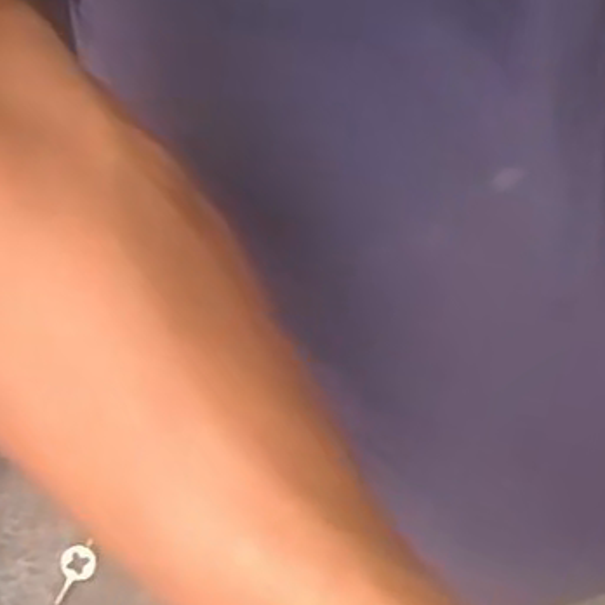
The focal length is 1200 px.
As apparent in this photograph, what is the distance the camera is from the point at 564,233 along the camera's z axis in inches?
14.84

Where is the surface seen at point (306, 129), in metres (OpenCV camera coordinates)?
(0.001, -0.056, 0.398)

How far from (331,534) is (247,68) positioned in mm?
191

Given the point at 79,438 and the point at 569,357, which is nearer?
the point at 79,438

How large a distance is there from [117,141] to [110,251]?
0.110 ft

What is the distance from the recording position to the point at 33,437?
0.901 feet

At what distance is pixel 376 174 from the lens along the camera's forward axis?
0.40 m

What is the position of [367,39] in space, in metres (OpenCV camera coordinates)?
(0.021, -0.084, 0.399)

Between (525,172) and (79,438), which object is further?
(525,172)

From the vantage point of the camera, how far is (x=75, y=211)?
0.27 m

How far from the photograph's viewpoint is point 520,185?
380 mm

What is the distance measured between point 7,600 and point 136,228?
389 mm

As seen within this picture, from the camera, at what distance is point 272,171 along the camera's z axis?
39.8 cm

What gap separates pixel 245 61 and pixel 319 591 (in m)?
0.21

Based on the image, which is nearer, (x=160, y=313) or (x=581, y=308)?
(x=160, y=313)

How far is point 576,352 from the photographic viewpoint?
0.38 meters

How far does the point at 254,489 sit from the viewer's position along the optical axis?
0.848 ft

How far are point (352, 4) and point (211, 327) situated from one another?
0.16 meters

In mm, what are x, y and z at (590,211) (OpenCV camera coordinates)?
(90, -28, 387)

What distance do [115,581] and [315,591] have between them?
38.9 cm

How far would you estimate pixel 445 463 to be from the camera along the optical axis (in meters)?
0.37
